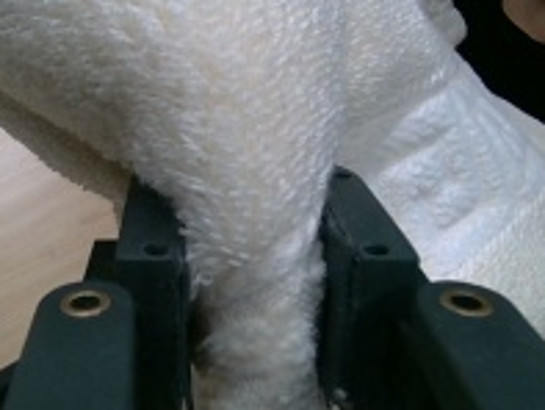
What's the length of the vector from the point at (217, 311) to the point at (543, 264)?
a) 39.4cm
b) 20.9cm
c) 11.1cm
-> c
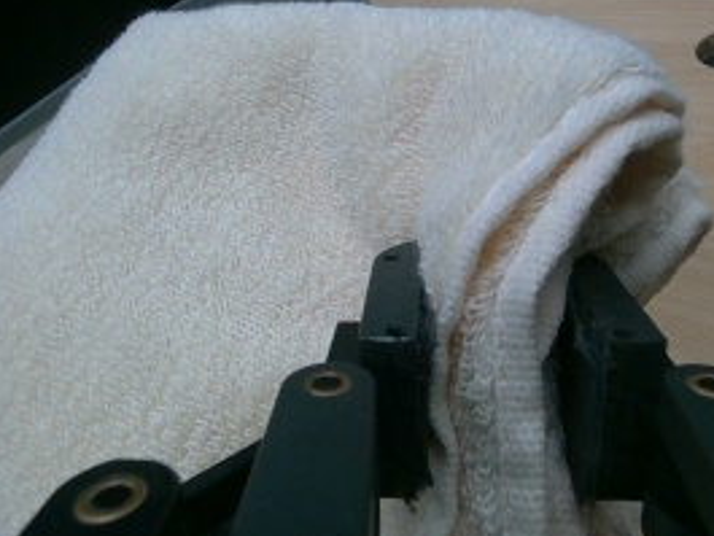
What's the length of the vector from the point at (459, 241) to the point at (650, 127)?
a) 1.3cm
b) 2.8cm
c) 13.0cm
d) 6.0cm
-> b
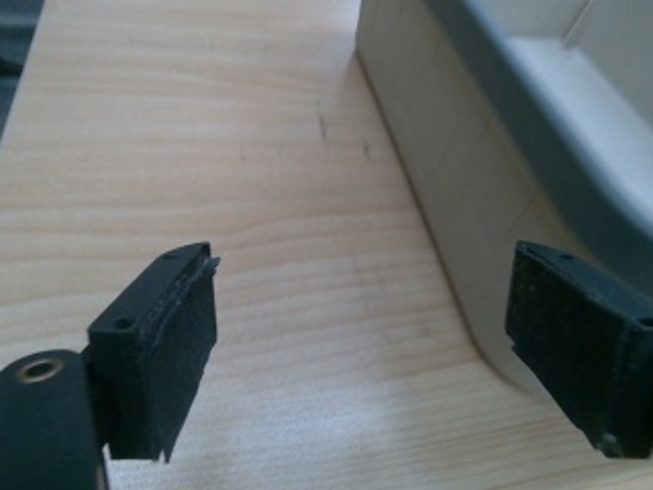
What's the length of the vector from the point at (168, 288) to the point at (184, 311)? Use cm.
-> 0.6cm
